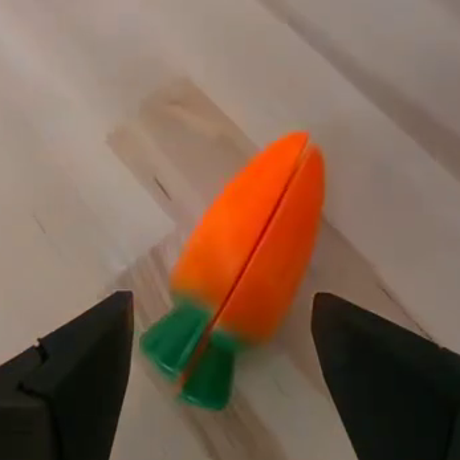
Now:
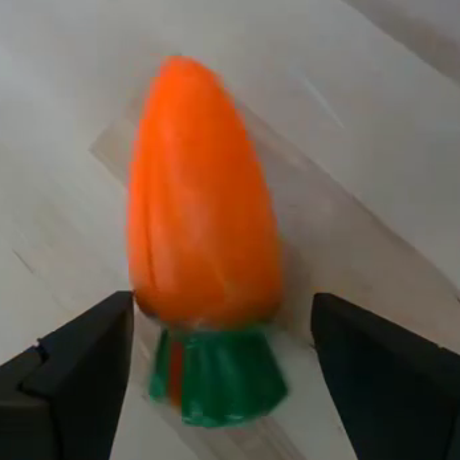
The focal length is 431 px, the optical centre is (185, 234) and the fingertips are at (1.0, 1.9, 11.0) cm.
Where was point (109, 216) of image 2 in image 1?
[118, 199]
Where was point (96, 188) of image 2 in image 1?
[105, 170]
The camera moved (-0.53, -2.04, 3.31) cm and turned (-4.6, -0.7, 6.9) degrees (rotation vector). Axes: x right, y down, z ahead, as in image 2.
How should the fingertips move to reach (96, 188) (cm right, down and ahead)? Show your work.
Match in image 1: (105, 170)
Lens distortion: small
With the camera's turn undone = (105, 170) rotated by (4.6, 0.7, -6.9) degrees = (100, 144)
Parallax in y = 144 - 188 = -44 px
Pixels from centre = 144 - 234 = -90 px
Depth = (focal length * move down - pixels from centre * move ahead) / parallax = (431 * (-2.04) - (-90) * 3.31) / (-44) = (-879.24 - (-297.9)) / (-44) = -581.34 / (-44) = 13.2 cm
Right of the camera = (x - centre x) * depth / focal length = (96 - 185) * 13.2 / 431 = -2.7 cm
Down from the camera = (y - centre y) * depth / focal length = (188 - 234) * 13.2 / 431 = -1.4 cm
Offset = (right, down, depth) - fingertips = (-2.7, -1.4, 13.2) - (1.0, 1.9, 11.0) = (-3.7, -3.3, 2.2) cm
Would closing now pinch that exact spot? no
